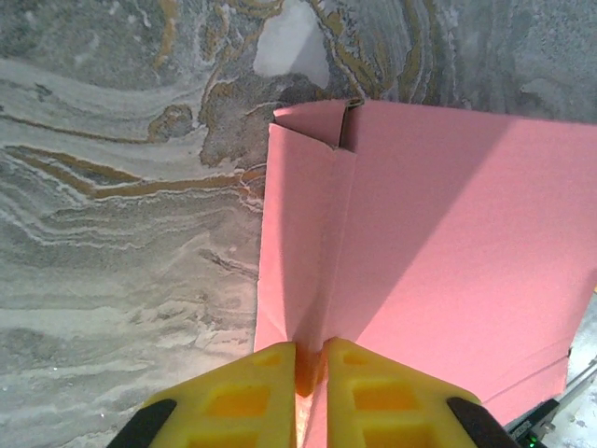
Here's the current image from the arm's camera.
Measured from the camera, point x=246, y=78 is eight centimetres away.
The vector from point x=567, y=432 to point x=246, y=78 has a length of eighty-two centimetres.
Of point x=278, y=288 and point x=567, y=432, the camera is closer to point x=278, y=288.
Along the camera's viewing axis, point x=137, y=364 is nine centimetres out.
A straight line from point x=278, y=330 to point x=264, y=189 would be four centimetres long.
